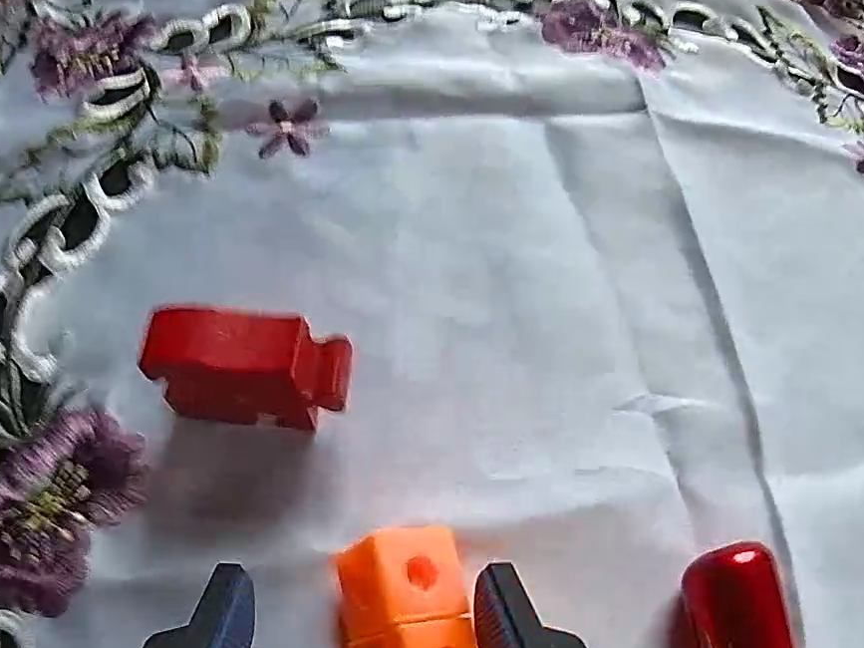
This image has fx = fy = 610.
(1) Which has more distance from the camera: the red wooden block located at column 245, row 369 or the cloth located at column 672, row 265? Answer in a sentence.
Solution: Between the cloth located at column 672, row 265 and the red wooden block located at column 245, row 369, the one lying at greater depth is the cloth.
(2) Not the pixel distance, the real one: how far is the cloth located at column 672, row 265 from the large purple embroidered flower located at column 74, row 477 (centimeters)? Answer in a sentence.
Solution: The vector from the cloth located at column 672, row 265 to the large purple embroidered flower located at column 74, row 477 has a length of 18.7 centimeters.
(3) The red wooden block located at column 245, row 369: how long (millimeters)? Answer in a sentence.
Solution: Tip to tip, the red wooden block located at column 245, row 369 measures about 47 millimeters.
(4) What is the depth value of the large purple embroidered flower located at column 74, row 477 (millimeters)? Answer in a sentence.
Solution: The distance from the camera to the large purple embroidered flower located at column 74, row 477 is 151 millimeters.
